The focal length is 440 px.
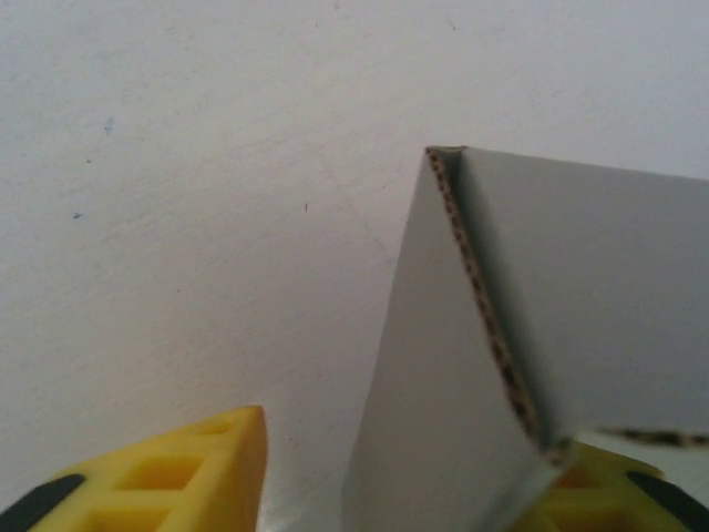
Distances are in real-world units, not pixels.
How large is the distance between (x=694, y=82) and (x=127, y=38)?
0.193 meters

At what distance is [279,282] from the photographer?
0.334 feet

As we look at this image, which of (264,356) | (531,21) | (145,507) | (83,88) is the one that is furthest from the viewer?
(531,21)

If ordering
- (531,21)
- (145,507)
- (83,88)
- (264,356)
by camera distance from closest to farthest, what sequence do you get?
1. (145,507)
2. (83,88)
3. (264,356)
4. (531,21)

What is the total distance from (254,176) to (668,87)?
0.157 m

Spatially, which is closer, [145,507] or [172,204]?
[145,507]

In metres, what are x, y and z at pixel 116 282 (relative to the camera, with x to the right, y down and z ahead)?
(-0.047, 0.003, 0.087)

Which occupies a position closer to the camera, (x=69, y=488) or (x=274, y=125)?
(x=69, y=488)

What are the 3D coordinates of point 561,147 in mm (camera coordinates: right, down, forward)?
(67, -37, 137)

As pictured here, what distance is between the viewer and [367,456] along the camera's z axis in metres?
0.103

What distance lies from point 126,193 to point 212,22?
4.0 cm

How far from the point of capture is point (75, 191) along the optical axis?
82 millimetres

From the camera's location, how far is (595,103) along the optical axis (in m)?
0.141

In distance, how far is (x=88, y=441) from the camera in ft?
0.288

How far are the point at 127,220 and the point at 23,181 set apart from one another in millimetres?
18

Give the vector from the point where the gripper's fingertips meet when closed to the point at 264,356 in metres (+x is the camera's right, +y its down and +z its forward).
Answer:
(-0.022, -0.013, 0.009)

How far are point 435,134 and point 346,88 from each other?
2.8 centimetres

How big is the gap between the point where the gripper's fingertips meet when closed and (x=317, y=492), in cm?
3.2

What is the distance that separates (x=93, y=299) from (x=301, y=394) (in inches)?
2.01

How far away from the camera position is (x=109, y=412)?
0.292 feet

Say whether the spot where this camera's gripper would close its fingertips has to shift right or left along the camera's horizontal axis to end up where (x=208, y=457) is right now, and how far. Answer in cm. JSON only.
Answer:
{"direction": "left", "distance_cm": 2.5}

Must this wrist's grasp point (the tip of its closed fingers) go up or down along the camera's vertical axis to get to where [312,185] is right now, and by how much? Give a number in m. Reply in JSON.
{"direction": "up", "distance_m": 0.054}

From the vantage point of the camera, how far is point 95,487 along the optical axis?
61mm

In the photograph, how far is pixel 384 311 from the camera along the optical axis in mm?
115

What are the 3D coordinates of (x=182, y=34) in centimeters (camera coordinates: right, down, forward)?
(-3.4, -4.7, 8.7)

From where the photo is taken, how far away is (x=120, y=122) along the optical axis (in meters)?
0.084

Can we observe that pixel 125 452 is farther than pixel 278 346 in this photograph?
No
